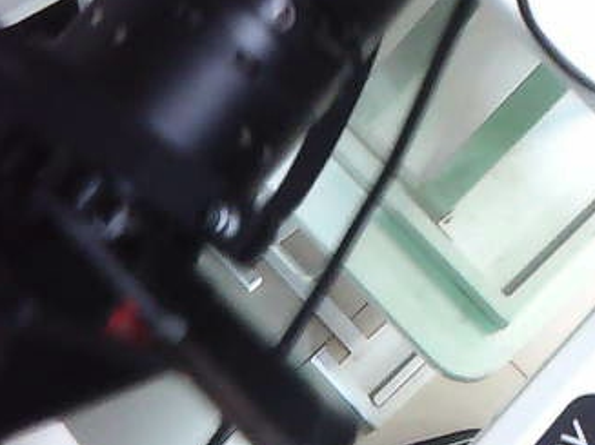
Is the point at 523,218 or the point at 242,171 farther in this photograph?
the point at 523,218

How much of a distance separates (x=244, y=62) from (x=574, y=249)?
67.6 centimetres

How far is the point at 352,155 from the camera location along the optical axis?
0.822 meters

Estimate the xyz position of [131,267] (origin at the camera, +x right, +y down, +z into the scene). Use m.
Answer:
(-0.034, 0.009, 0.179)

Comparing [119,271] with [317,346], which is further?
[317,346]

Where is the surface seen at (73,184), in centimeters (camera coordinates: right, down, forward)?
(-4.7, -0.8, 18.3)

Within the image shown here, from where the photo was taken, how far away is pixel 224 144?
18.3 centimetres

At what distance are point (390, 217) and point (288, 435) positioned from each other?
0.661 meters

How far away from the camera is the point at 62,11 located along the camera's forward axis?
801 millimetres

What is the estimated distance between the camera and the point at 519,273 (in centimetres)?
79.7

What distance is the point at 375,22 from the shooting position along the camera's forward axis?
19.1 cm

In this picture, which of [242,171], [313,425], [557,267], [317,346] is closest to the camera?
[313,425]

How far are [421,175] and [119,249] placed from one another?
2.181ft

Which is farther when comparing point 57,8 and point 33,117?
point 57,8

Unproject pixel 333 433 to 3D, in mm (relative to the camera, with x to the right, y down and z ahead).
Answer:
(7, 41, 161)

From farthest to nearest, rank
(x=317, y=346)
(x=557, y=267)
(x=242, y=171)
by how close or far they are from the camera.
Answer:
(x=317, y=346)
(x=557, y=267)
(x=242, y=171)

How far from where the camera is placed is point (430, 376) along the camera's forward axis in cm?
115.2

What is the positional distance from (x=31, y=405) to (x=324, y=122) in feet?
0.313

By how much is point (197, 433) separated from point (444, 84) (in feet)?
1.844

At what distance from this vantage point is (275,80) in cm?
18.4

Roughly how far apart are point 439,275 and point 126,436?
51.6 centimetres

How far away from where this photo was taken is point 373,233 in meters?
0.804

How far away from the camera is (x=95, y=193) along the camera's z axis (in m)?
0.181
